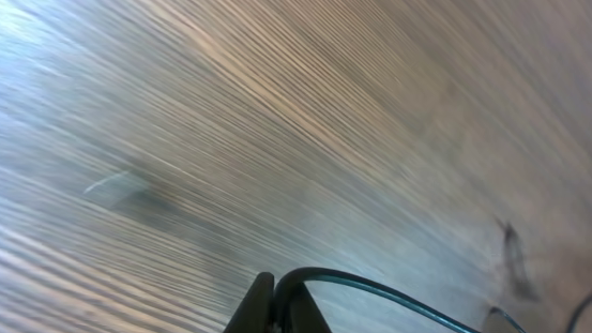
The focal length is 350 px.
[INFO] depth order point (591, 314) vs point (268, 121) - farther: point (591, 314)
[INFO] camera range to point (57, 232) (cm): 16.8
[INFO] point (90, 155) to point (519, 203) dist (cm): 33.1
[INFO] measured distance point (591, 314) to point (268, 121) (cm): 41.2
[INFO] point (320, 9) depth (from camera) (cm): 21.3
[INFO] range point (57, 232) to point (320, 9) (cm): 19.2
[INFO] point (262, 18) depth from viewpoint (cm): 19.9
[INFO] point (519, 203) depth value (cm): 30.8
